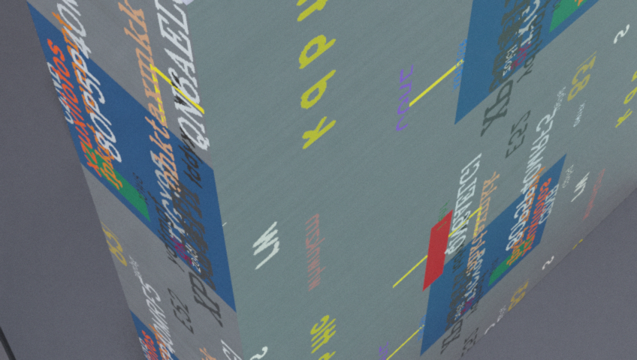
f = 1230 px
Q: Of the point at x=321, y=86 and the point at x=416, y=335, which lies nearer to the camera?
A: Of the two, the point at x=321, y=86 and the point at x=416, y=335, the one nearest the camera is the point at x=321, y=86.
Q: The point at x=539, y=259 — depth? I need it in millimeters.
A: The distance between the lens and the point at x=539, y=259 is 450 mm.
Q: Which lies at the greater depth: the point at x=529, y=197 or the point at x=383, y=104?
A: Of the pair the point at x=529, y=197 and the point at x=383, y=104, the one farther out is the point at x=529, y=197.
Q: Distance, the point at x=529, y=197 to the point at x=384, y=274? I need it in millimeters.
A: Measured point to point, the point at x=529, y=197 and the point at x=384, y=274 are 78 mm apart.
